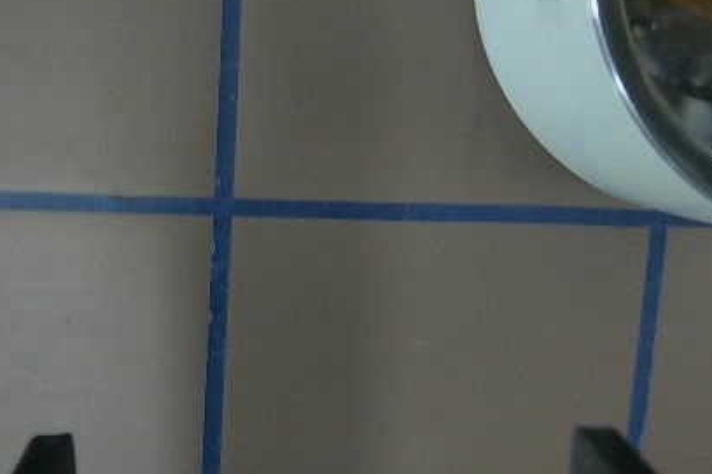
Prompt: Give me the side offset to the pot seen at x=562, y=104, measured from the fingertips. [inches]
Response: 4.6 inches to the right

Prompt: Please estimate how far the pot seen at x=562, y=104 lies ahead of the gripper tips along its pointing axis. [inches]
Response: around 7.3 inches

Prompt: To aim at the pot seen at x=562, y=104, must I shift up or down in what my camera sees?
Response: up

